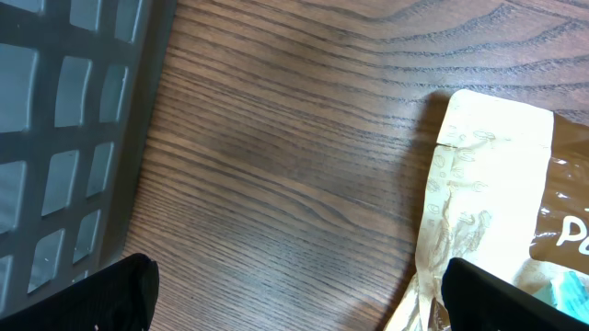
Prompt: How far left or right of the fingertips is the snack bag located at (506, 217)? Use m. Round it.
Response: 0.09 m right.

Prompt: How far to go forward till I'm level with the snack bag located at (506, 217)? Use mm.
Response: 29 mm.

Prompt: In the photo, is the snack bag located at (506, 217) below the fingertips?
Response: No.

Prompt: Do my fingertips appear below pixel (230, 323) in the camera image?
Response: No.

